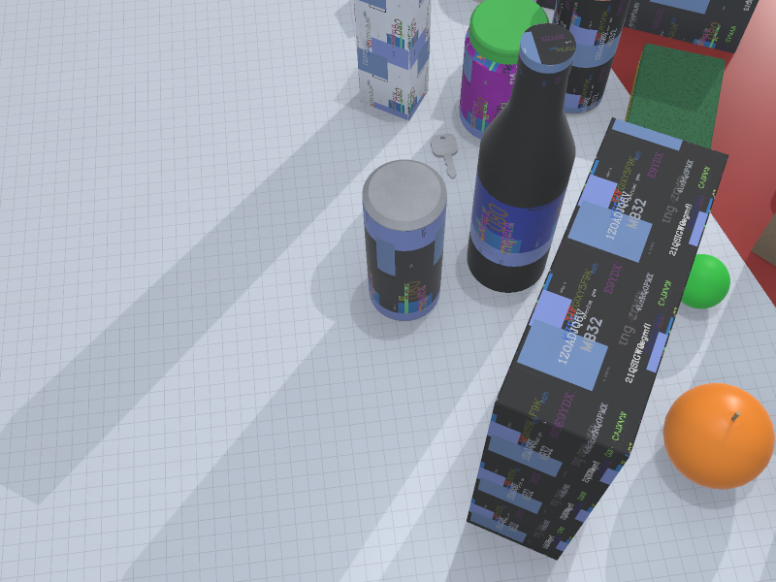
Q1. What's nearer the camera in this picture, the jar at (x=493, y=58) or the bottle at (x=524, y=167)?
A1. the bottle

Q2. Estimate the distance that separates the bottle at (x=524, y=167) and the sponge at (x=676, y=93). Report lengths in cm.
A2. about 24.6 centimeters

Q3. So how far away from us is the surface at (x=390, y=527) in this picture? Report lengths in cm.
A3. about 60.5 centimeters

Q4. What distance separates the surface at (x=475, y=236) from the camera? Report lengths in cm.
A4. about 64.8 centimeters

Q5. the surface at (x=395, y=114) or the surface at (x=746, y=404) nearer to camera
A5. the surface at (x=746, y=404)

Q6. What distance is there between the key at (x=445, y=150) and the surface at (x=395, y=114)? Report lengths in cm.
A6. about 5.6 centimeters

